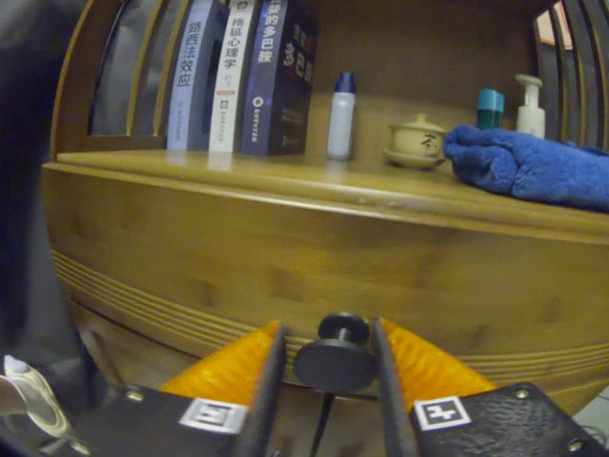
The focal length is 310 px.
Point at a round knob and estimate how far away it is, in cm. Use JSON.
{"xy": [332, 363], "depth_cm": 10.9}
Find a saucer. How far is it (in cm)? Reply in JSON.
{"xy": [404, 160], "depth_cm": 38.3}
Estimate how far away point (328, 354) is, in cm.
10.9
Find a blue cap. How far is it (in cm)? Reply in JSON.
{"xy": [488, 95], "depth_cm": 36.4}
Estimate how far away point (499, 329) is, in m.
0.133
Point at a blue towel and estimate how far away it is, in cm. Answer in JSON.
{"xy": [517, 164], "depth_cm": 17.9}
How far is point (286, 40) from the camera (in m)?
0.333
